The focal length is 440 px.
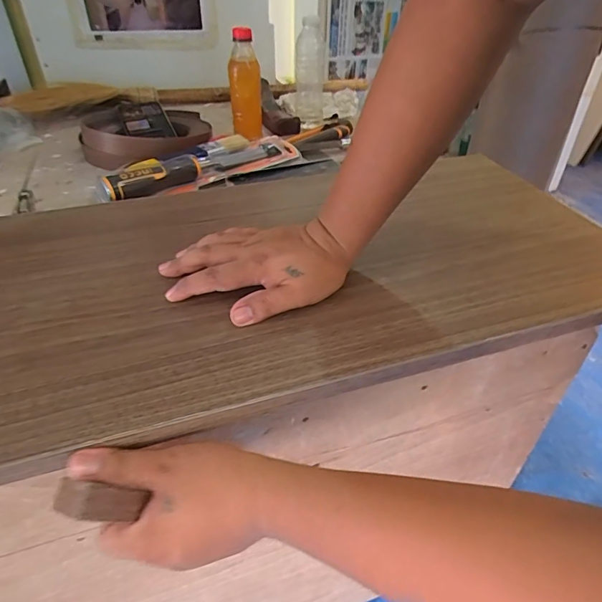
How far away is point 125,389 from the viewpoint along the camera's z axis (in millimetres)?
320

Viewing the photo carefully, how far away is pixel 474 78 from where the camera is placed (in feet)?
1.087

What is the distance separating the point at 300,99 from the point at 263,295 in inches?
23.94

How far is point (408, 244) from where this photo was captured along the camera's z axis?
468 mm

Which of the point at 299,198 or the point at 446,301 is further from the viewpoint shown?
the point at 299,198

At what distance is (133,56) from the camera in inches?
41.13

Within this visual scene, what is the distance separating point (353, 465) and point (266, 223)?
289 millimetres

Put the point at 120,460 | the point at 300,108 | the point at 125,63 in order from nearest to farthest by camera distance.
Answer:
the point at 120,460, the point at 300,108, the point at 125,63

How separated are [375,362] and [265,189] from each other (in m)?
0.317

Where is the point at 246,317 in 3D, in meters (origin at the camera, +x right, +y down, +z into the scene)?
(-0.046, 0.014, 0.369)

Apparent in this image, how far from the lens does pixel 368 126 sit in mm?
357

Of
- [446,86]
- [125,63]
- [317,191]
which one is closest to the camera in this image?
[446,86]

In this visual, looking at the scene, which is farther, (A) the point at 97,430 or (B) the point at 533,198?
(B) the point at 533,198

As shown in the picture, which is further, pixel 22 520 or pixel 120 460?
pixel 22 520

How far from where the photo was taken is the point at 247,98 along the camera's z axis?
28.39 inches

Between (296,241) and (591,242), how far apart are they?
342 mm

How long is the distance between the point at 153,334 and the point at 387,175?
0.775ft

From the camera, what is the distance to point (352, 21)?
2.187 m

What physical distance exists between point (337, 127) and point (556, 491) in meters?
1.008

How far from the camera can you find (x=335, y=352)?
0.352m

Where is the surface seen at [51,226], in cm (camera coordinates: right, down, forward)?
(-28.1, -8.4, 49.2)

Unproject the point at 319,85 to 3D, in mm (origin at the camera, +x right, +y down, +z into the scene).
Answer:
(37, -419, 852)

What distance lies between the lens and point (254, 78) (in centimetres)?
70.3
